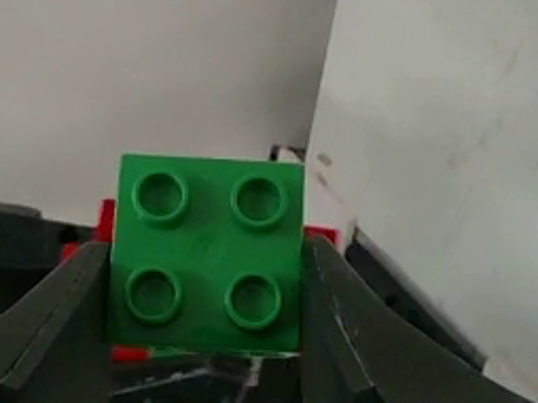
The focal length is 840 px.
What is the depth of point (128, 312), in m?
0.134
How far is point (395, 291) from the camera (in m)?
0.572
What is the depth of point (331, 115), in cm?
72.9
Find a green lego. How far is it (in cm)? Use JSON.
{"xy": [206, 240], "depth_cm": 13.8}
